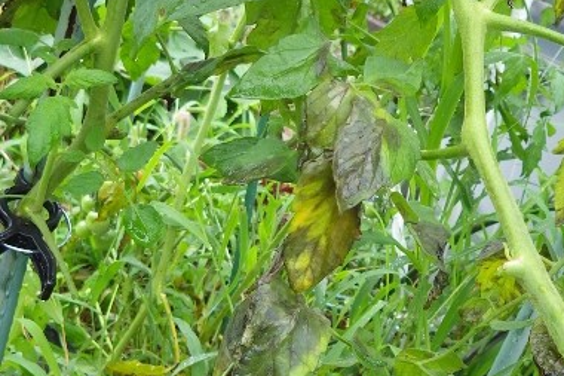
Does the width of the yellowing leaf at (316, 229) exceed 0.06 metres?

no

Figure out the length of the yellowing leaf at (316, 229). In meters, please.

0.079 metres

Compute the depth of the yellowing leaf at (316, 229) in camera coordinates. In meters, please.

0.962 metres

